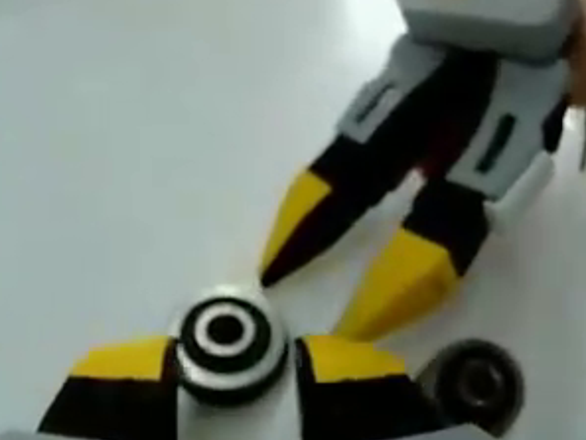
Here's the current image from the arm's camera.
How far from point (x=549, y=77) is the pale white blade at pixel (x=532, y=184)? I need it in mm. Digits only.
not in this picture
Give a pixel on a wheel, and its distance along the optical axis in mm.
(x=233, y=344), 137 millimetres
